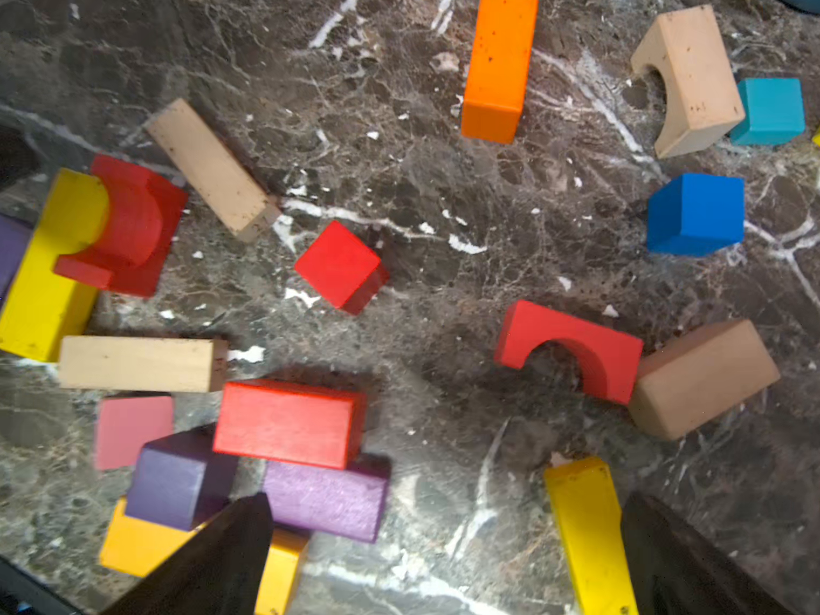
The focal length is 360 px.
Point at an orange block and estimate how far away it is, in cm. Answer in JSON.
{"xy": [502, 46], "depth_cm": 18.2}
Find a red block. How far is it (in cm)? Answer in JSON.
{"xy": [283, 421], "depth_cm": 16.2}
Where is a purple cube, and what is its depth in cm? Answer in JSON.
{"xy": [183, 479], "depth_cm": 15.8}
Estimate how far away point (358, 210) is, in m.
0.203
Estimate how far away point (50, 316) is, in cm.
18.0
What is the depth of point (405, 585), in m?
0.183
